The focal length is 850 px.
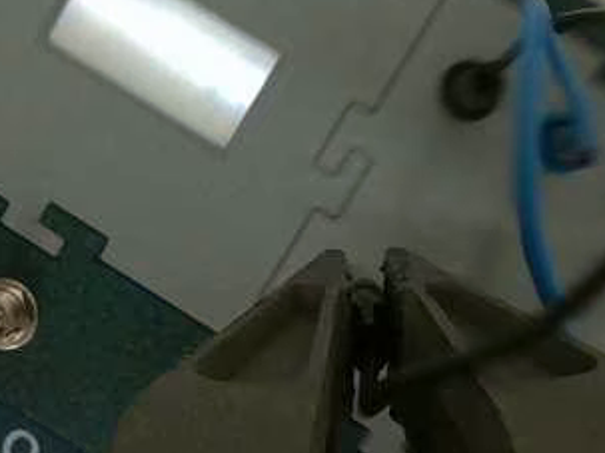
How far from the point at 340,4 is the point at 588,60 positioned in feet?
0.181

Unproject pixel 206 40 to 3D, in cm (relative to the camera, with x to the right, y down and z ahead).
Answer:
(-2.2, -4.2, 18.9)

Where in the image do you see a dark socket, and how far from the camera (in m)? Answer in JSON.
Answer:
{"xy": [466, 86], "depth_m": 0.180}

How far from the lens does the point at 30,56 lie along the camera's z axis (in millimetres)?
193

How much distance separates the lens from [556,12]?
0.589ft

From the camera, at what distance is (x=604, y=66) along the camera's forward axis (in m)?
0.180

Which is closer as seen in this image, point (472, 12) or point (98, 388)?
point (472, 12)

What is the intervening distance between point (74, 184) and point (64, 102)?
1.9 cm

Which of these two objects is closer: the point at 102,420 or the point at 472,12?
the point at 472,12

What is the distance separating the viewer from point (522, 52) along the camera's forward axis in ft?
0.580

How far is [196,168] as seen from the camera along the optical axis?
0.193 metres

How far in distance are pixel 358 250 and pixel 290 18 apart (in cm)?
5.4

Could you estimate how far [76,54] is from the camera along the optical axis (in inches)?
7.56

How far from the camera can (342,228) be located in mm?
192

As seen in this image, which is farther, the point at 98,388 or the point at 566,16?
the point at 98,388

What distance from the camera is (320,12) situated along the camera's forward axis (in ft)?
0.606

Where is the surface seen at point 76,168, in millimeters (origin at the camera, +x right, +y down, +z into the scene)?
(-52, -14, 196)
